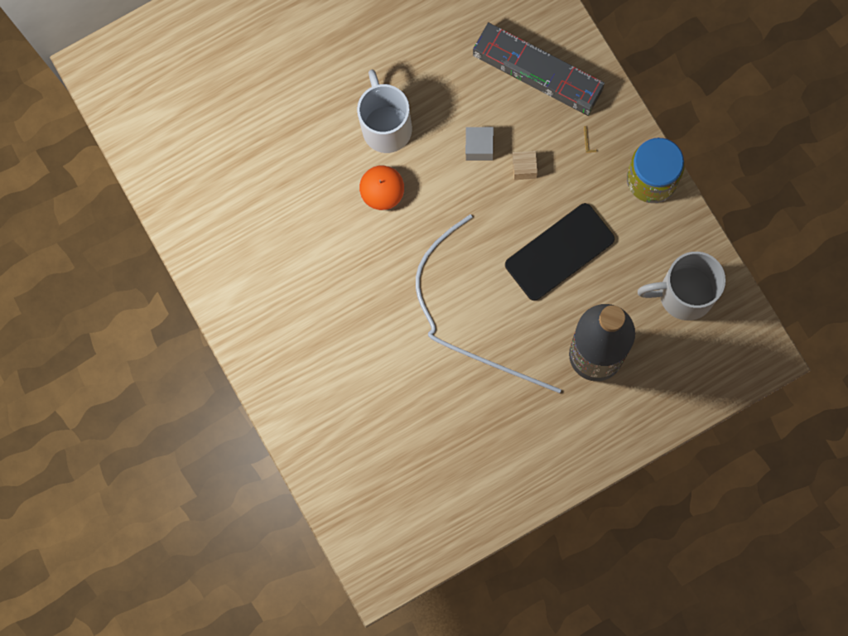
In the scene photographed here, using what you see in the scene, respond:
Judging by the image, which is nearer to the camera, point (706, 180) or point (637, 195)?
point (637, 195)

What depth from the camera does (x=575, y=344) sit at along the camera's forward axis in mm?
2194

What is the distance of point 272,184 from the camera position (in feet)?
7.853

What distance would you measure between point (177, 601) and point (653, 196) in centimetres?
124.8

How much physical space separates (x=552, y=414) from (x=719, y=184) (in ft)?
3.187

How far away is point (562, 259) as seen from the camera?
7.715 feet

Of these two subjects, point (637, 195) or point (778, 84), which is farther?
point (778, 84)

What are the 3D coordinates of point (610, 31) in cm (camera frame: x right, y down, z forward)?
(35.6, -54.6, 319.1)

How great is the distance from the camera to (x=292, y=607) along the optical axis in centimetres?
302.6

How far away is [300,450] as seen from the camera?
232.7cm

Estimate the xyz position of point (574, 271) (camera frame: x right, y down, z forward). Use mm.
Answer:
(211, -66, 2348)

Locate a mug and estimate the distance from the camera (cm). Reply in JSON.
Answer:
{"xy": [689, 286], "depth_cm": 234.3}

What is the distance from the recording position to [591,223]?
2359mm

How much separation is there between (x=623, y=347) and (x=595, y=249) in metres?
0.260

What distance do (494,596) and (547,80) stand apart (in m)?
1.060

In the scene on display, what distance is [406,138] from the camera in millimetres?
2373

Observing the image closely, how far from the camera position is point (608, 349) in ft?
6.953

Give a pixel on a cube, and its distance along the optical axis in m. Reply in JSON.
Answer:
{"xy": [479, 143], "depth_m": 2.353}
